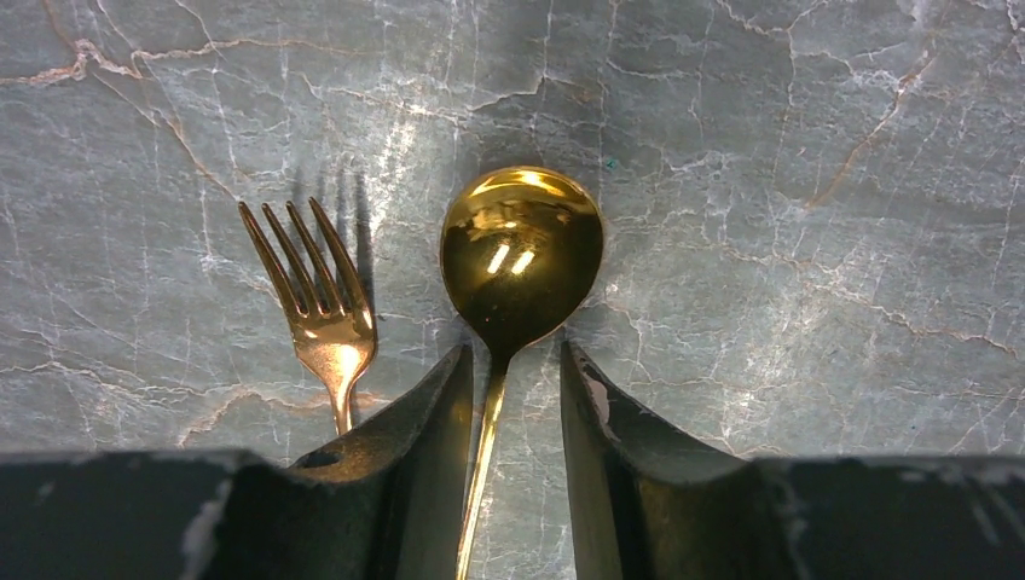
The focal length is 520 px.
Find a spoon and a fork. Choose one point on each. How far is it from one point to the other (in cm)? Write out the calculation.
Spoon: at (521, 235), depth: about 13.0 cm
Fork: at (333, 329), depth: about 14.6 cm
Offset in the image plane: about 5.8 cm
Depth offset = 14.6 - 13.0 = 1.6 cm
Straight-line distance = sqrt(offset in the image plane^2 + depth offset^2) = sqrt(5.8^2 + 1.6^2) = 6.0 cm
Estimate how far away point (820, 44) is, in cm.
12.0
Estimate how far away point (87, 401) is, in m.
0.16
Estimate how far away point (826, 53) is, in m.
0.12
